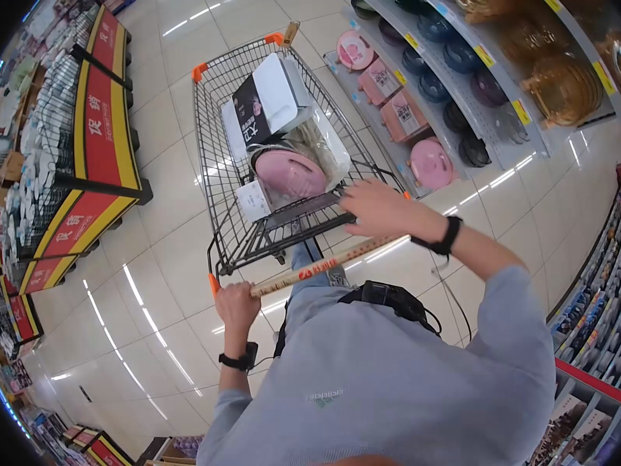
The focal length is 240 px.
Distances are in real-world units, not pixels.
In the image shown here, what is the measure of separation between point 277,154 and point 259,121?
15.1cm

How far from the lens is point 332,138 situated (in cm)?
75.4

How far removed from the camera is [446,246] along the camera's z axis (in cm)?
32.0

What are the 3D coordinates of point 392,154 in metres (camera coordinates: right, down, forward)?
(0.517, -0.498, 1.397)

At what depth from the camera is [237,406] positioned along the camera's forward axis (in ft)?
1.091

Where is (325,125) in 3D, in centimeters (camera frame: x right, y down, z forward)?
(4.9, -36.4, 75.3)

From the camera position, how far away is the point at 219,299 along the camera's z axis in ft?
1.572

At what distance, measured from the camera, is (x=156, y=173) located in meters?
1.502

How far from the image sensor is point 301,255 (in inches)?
41.44

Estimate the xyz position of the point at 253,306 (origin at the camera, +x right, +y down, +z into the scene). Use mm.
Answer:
(-125, 158, 492)

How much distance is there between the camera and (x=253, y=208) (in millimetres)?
912

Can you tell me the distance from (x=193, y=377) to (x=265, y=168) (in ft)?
38.262

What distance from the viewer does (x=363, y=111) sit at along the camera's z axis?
138.3cm

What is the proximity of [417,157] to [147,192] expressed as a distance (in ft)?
6.121

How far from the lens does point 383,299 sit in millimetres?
473

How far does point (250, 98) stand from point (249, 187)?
0.357m

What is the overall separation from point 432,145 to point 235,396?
1.366m

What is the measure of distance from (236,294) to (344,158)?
1.769 feet
